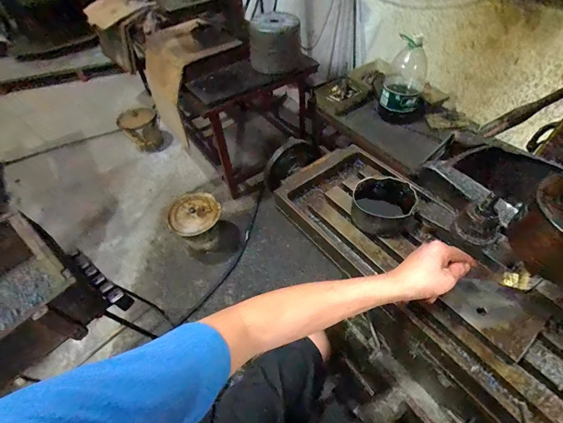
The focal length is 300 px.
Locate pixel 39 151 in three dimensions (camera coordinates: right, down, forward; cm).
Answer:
(-174.5, -43.3, 214.8)

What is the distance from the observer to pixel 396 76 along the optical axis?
4.525 feet

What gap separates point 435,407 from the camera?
517 millimetres

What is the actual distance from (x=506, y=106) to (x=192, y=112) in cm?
178.0

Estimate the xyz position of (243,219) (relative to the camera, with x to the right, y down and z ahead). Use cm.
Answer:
(-21.6, 4.5, 168.1)

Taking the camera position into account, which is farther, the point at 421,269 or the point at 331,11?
the point at 331,11

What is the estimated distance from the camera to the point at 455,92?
1592mm

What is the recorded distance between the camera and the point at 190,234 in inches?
54.49

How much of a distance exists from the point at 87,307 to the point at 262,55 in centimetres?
120.5

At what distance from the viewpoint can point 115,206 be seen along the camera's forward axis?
1.801 m

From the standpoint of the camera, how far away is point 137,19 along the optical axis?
1.976 meters

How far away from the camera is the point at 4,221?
25.78 inches

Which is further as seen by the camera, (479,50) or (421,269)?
(479,50)

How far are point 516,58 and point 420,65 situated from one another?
421mm

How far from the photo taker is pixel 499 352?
40.4 centimetres

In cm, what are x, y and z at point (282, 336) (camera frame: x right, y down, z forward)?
(0.1, 15.0, 35.9)

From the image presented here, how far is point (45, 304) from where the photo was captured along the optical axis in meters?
0.539

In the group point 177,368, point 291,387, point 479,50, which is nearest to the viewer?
point 177,368

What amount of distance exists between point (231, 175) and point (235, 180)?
40 mm

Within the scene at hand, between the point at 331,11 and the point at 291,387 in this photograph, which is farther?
the point at 331,11

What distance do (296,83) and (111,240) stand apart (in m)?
1.333

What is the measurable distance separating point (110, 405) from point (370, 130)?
150.2 cm

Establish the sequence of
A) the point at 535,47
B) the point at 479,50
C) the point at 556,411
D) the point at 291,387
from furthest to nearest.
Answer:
the point at 479,50 → the point at 535,47 → the point at 291,387 → the point at 556,411
